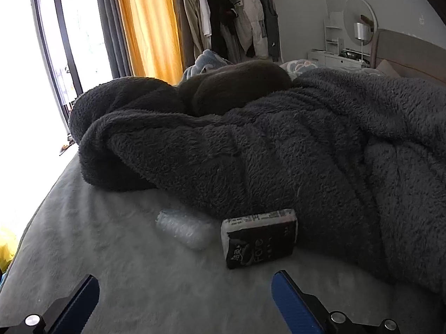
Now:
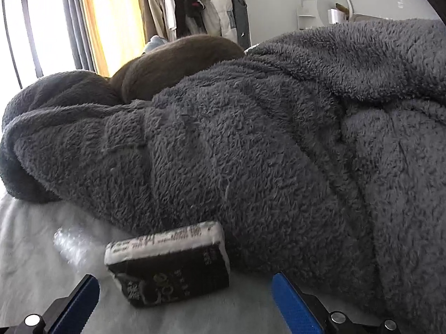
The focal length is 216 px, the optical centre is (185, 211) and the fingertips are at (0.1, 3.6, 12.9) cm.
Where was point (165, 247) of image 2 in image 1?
[266, 222]
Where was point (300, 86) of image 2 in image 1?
[338, 120]
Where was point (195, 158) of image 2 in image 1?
[276, 168]
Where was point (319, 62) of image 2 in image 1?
[352, 103]
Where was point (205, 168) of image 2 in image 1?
[283, 175]
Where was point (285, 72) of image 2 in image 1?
[327, 107]
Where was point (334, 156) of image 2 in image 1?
[357, 173]
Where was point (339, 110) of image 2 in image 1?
[363, 139]
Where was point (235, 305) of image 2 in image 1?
[296, 266]
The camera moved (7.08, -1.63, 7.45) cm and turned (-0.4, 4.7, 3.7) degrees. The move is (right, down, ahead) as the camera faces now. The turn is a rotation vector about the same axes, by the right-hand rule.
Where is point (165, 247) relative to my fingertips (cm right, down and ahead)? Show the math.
Match in image 1: (266, 222)
Lens distortion: too large to triangulate
Estimated depth: about 12.0 cm
Right of the camera = (x - centre x) * depth / focal length = (165 - 185) * 12.0 / 216 = -1.1 cm
Down from the camera = (y - centre y) * depth / focal length = (247 - 211) * 12.0 / 216 = 2.0 cm
Offset = (right, down, depth) - fingertips = (-1.1, 2.0, 12.0) - (0.1, 3.6, 12.9) = (-1.2, -1.6, -0.9) cm
Between the fingers? no
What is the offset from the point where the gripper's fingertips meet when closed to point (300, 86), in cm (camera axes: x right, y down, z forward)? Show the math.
Match in image 1: (338, 120)
Lens distortion: too large to triangulate
Estimated depth: about 16.8 cm
Right of the camera: about 11.7 cm
Down from the camera: about -12.7 cm
Offset = (right, down, depth) - fingertips = (11.7, -12.7, 16.8) - (0.1, 3.6, 12.9) = (11.6, -16.3, 3.9) cm
Between the fingers? no
